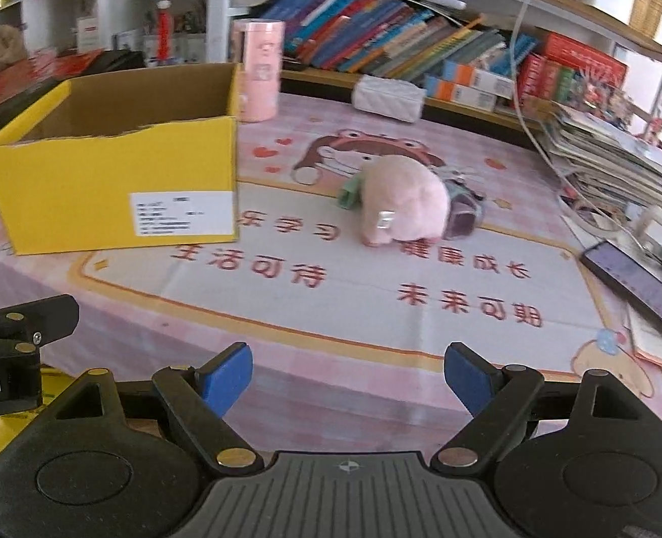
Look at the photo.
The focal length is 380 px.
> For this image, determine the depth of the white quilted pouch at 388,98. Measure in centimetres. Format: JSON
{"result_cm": 59}
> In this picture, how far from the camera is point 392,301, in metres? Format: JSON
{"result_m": 0.30}
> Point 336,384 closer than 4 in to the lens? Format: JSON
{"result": false}
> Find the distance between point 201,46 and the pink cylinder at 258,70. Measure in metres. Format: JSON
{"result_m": 0.47}
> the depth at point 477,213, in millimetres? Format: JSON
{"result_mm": 359}
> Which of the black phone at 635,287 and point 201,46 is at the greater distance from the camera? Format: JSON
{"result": "point 201,46"}
